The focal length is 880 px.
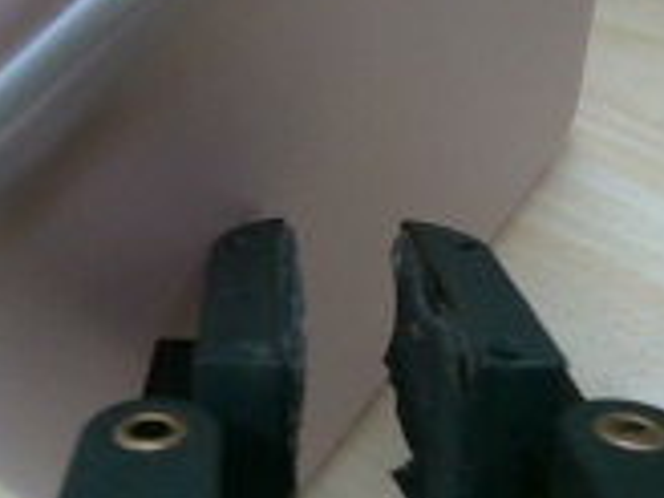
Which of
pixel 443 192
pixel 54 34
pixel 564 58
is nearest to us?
pixel 54 34

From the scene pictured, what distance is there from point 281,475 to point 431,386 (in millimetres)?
19

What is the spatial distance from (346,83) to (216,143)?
19mm

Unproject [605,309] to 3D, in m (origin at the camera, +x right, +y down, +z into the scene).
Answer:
(0.056, 0.013, 0.188)

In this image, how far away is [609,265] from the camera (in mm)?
194

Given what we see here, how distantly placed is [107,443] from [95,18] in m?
0.032

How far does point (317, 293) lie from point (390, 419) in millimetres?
67

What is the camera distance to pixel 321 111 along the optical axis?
0.301ft

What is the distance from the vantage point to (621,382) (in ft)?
0.587

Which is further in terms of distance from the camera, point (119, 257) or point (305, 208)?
point (305, 208)

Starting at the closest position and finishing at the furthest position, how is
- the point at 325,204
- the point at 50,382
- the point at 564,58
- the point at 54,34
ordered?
the point at 54,34, the point at 50,382, the point at 325,204, the point at 564,58

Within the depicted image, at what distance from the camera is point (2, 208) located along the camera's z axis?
64 mm

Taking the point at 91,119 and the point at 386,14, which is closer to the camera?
the point at 91,119

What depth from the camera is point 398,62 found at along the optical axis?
0.329ft

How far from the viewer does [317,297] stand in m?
0.121

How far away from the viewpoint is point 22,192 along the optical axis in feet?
0.212

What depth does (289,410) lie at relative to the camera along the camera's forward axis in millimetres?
73

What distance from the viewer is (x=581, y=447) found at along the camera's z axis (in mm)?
69

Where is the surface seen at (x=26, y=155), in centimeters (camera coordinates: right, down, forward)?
(-2.2, -0.7, 6.1)

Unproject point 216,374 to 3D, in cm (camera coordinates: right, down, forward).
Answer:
(-1.0, 1.0, 7.1)

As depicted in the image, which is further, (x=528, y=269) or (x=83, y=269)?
(x=528, y=269)

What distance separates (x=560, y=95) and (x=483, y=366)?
126 millimetres

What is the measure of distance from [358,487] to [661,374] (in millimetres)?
64
